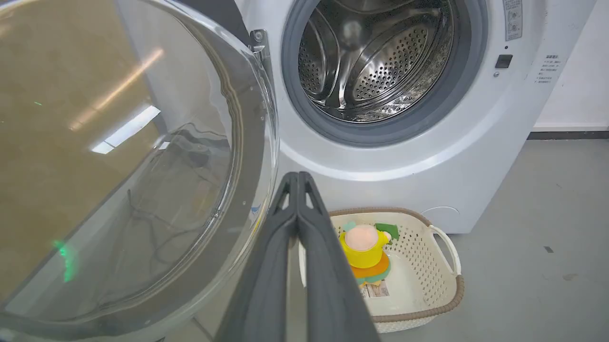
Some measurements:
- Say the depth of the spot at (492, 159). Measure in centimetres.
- 47.8 centimetres.
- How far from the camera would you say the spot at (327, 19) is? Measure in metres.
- 0.677 metres.
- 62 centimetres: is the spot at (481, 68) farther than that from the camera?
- No.
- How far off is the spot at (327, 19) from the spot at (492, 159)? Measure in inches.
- 22.4 inches.
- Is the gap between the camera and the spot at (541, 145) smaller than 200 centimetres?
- Yes.
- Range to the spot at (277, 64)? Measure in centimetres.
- 40.8 centimetres.
